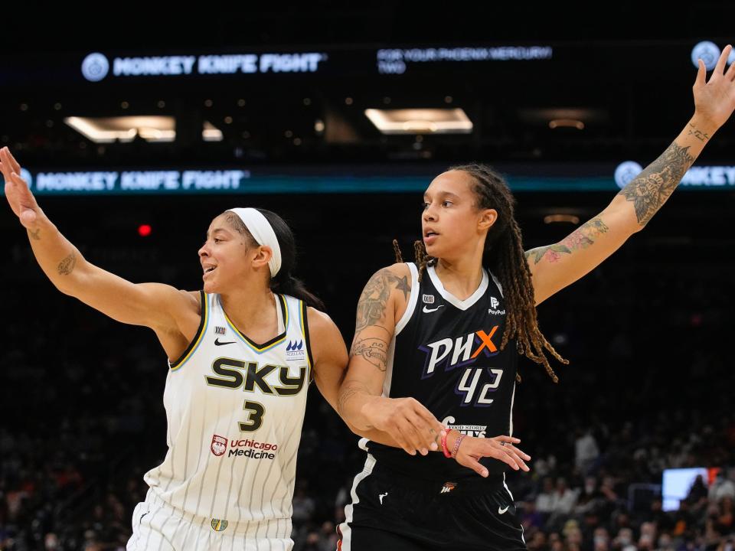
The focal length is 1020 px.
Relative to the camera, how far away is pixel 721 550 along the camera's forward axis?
36.8 ft

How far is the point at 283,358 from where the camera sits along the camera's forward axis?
4.04m

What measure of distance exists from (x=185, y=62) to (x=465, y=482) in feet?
53.4

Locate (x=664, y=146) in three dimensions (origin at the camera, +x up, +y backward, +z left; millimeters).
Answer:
(2324, -18344, -5357)

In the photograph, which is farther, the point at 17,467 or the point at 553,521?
the point at 17,467

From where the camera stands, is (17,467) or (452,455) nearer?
(452,455)

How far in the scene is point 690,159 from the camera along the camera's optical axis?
4.59 meters

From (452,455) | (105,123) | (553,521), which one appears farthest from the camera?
(105,123)

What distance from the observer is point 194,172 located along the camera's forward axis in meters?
18.9

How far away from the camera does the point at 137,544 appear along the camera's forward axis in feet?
12.8

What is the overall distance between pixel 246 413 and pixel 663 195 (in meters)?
2.09

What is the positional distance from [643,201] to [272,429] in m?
1.91

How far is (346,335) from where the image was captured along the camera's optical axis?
899 inches

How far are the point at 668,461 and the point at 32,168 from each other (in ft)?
41.4

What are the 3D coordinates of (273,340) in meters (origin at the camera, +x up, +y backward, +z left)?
(-0.26, -4.07, 0.38)

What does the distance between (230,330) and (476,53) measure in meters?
15.0

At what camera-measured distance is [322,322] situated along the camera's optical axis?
4246 mm

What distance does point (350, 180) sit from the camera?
19047mm

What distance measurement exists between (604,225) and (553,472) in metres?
12.0

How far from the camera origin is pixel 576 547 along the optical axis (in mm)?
12172

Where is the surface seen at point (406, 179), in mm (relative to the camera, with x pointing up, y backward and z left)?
(1767, -18734, -725)

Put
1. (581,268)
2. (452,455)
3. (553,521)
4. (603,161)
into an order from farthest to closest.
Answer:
(603,161) → (553,521) → (581,268) → (452,455)
